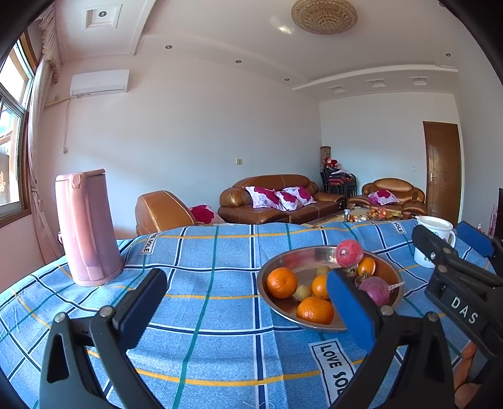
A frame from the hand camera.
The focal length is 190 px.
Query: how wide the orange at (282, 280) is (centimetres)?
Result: For the orange at (282, 280), the width is 4.6 cm.
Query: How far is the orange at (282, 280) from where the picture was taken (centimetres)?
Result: Looking through the camera, the orange at (282, 280) is about 26.6 cm away.
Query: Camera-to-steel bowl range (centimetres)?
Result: The z-distance from the camera to the steel bowl is 35.8 cm.
